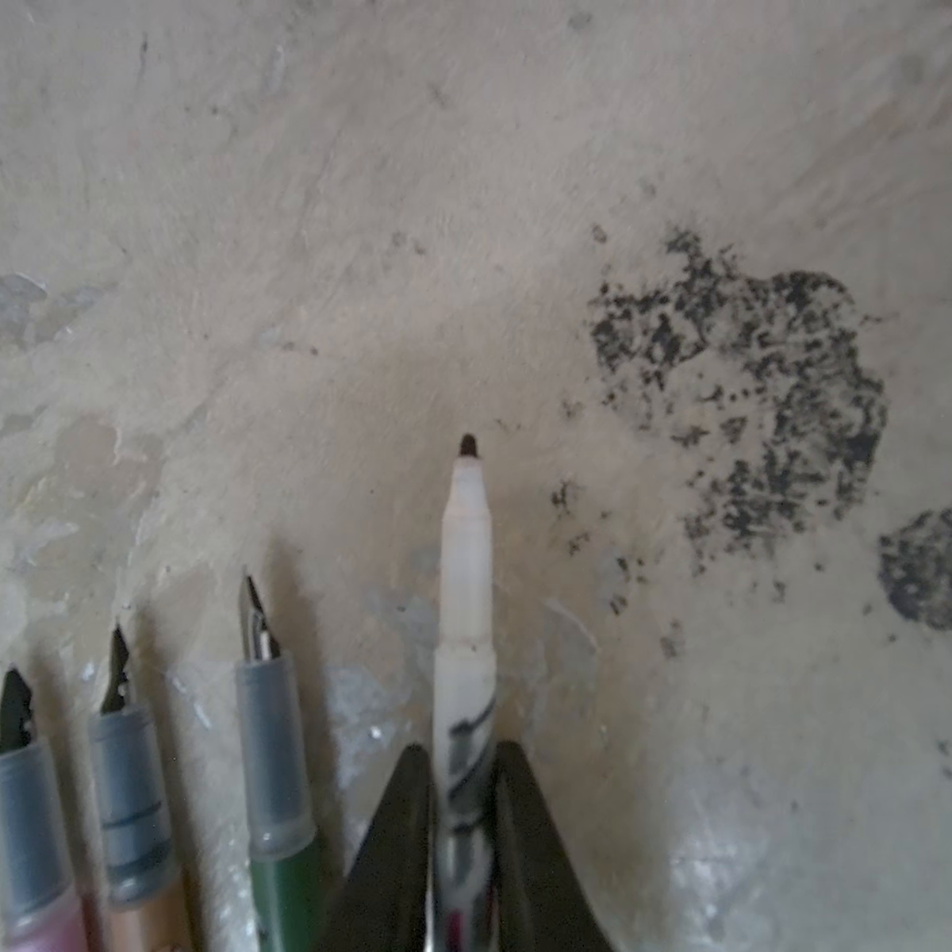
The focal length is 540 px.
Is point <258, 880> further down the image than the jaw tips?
Yes.
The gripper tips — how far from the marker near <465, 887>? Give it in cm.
The marker near <465, 887> is 1.9 cm away.
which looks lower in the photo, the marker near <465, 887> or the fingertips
The marker near <465, 887> is lower in the photo.
